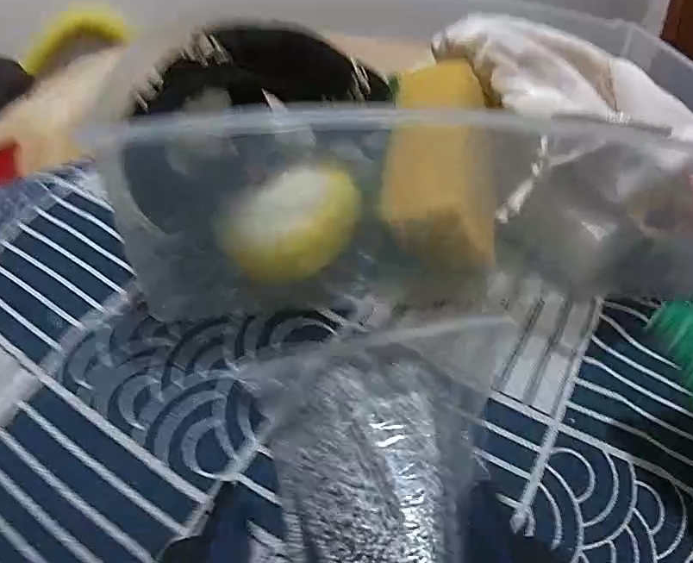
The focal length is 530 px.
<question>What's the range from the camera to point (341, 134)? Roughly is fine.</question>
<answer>127 millimeters</answer>
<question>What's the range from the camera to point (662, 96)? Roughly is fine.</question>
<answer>162 millimeters</answer>
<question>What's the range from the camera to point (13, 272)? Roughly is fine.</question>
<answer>179 millimeters</answer>
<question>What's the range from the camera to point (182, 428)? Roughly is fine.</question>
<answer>140 millimeters</answer>
